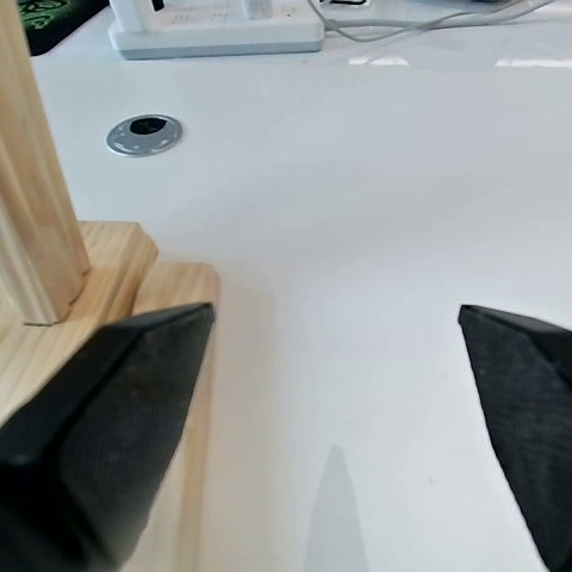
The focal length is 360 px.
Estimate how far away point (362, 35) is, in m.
0.413
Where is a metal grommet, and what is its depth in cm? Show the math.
Pixel: (143, 136)
Edges: (109, 135), (181, 135)
Apparent size = 181 - 109 = 72 px
Actual size ≈ 5.9 cm
Depth = focal length * actual size / apparent size = 360 * 5.9 / 72 = 29.5 cm
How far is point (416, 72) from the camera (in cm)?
35.9
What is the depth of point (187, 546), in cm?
13.6
